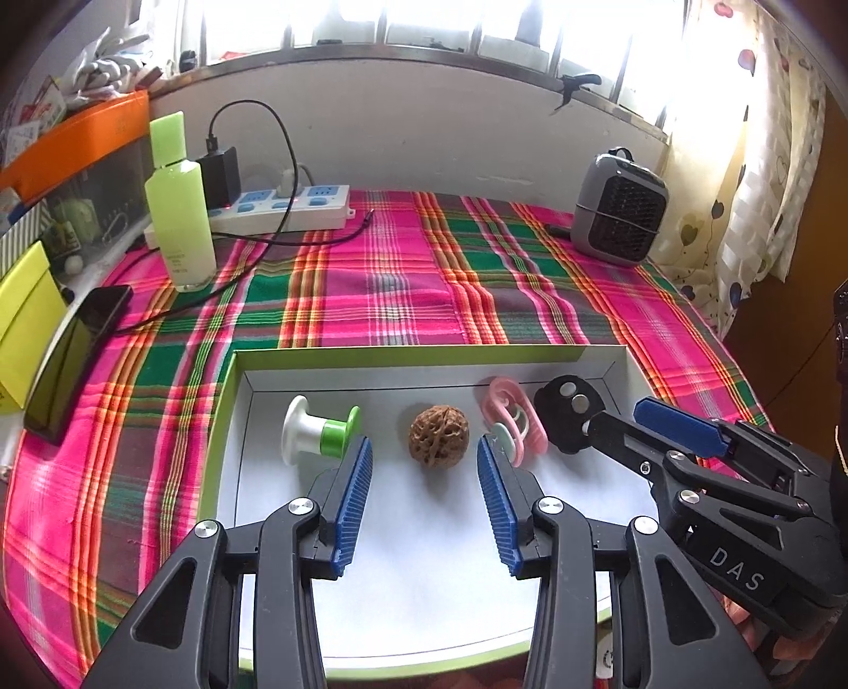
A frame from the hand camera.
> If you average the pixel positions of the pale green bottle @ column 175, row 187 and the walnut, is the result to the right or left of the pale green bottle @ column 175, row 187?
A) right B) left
A
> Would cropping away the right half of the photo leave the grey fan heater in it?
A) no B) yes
A
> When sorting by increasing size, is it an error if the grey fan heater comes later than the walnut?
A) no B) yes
A
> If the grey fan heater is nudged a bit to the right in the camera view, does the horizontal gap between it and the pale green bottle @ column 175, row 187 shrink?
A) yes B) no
B
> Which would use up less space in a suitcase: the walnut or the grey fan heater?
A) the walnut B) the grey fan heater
A
